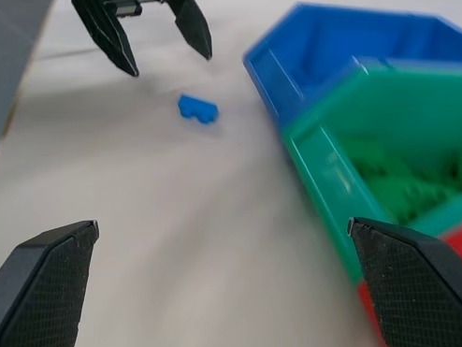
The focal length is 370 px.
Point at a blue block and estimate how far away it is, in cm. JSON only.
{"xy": [196, 108], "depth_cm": 29.0}
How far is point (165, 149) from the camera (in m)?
0.270
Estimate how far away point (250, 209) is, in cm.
23.2
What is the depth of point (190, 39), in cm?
33.6
